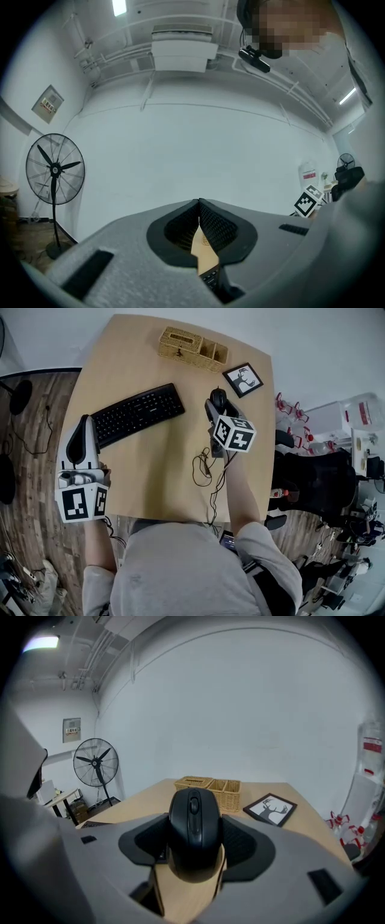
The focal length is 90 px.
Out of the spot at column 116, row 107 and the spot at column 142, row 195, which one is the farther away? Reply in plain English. Between the spot at column 116, row 107 and the spot at column 142, row 195, the more distant from the lens is the spot at column 116, row 107.
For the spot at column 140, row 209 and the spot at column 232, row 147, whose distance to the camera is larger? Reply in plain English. Of the spot at column 140, row 209 and the spot at column 232, row 147, the camera is farther from the spot at column 232, row 147.
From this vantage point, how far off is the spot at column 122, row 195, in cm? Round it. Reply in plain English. The camera sees the spot at column 122, row 195 at a depth of 68 centimeters.
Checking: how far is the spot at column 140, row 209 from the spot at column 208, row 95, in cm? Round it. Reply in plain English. From the spot at column 140, row 209 to the spot at column 208, row 95 it is 168 centimeters.
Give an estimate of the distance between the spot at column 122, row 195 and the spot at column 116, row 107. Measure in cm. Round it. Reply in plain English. Between the spot at column 122, row 195 and the spot at column 116, row 107, the distance is 125 centimeters.
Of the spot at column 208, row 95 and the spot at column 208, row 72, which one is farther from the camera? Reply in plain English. Seen from the camera, of the spot at column 208, row 72 and the spot at column 208, row 95 the further one is the spot at column 208, row 72.
